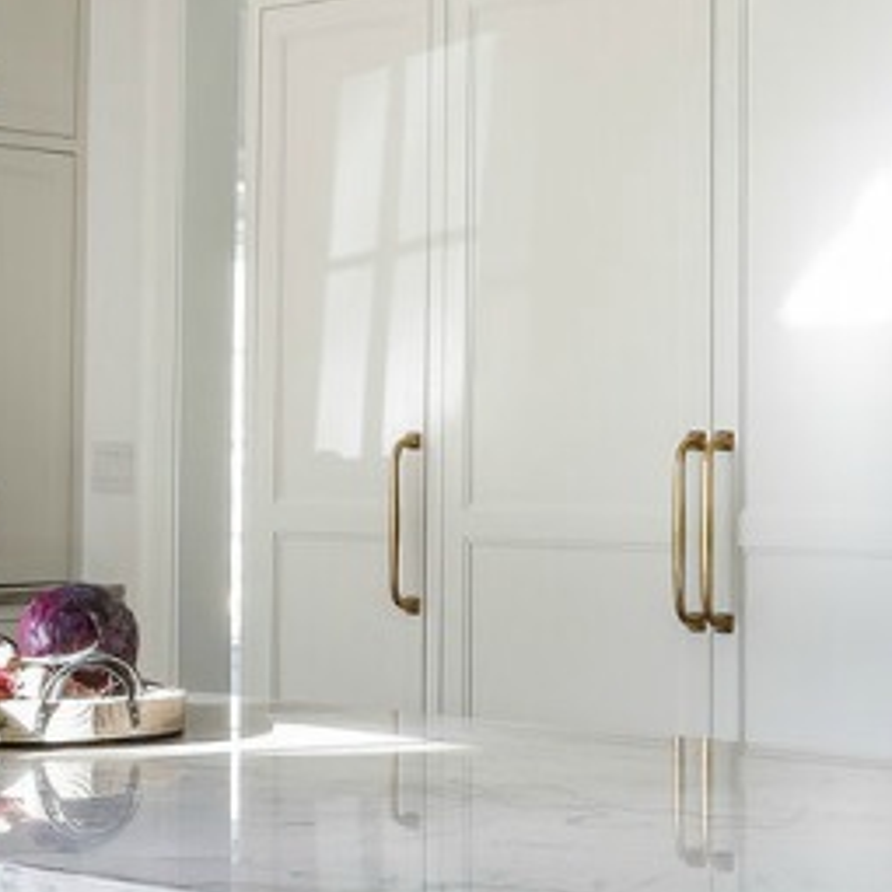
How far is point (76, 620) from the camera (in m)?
2.490
